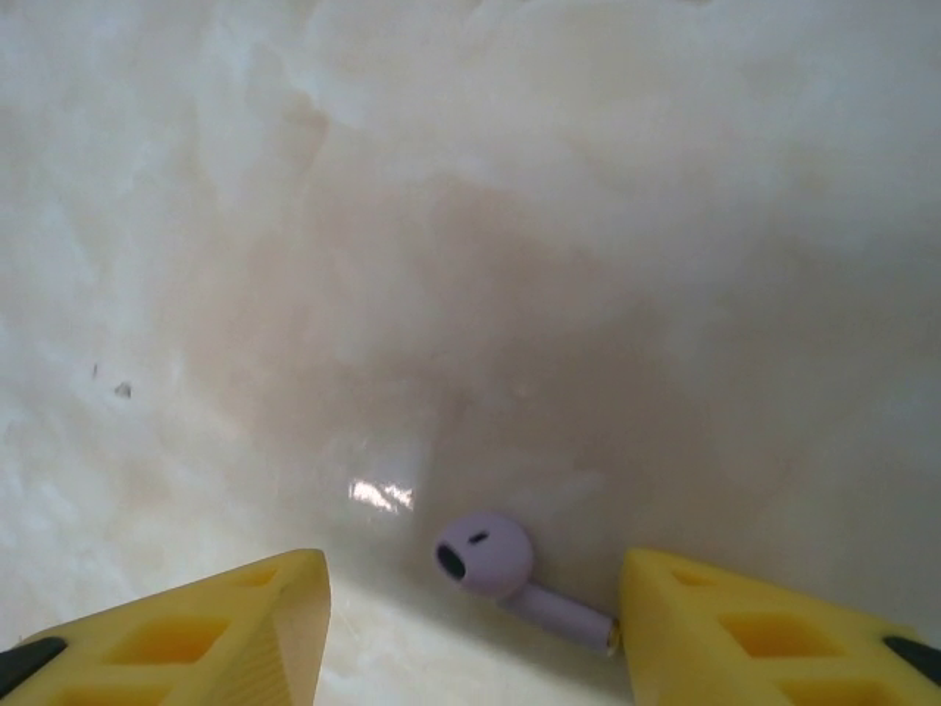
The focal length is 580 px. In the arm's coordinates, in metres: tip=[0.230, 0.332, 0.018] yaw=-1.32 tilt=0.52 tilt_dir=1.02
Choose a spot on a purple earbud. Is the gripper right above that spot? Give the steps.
Purple earbud: pixel (481, 550)
Where the gripper would land: (474, 577)
Gap right in the image ≈ 0.002 m
Gap up in the image ≈ 0.005 m
Image right, in the arm's axes = (cos(yaw), sin(yaw)) = (cos(-1.32), sin(-1.32)) = (0.248, -0.969)
Image up, in the arm's axes = (-sin(yaw), cos(yaw)) = (0.969, 0.248)
Move = gap right * image right + gap up * image up = 0.002 * (0.248, -0.969) + 0.005 * (0.969, 0.248) = (0.005, -0.001) m
Target = tip + move = (0.230, 0.332) + (0.005, -0.001) = (0.235, 0.331) m
Length of the move = sqrt(0.005^2 + (-0.001)^2) = 0.005 m
Lined up (within 0.02 m)? 0.005 < 0.02, so yes
